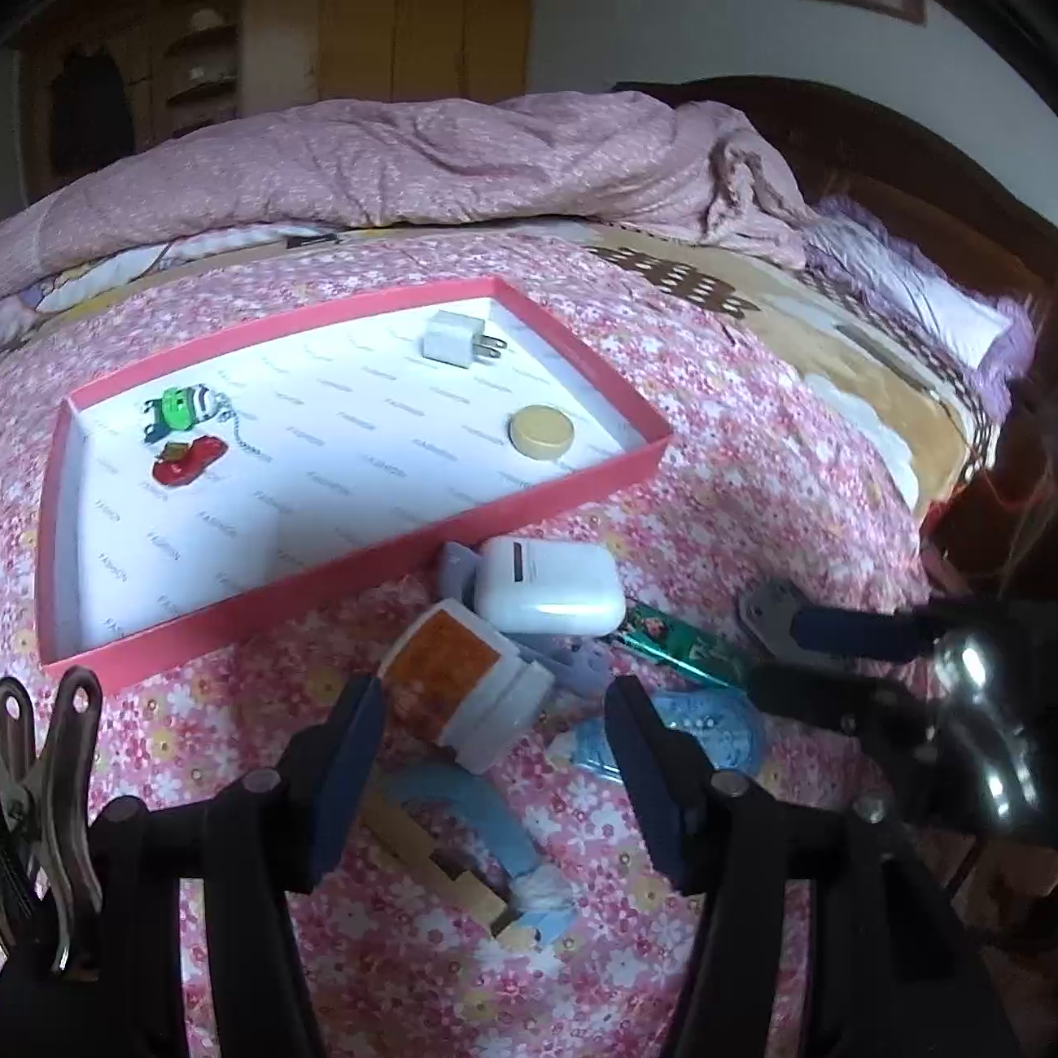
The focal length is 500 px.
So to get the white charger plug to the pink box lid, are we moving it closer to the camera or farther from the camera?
closer
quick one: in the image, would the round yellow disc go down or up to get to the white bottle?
down
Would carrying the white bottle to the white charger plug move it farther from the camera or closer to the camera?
farther
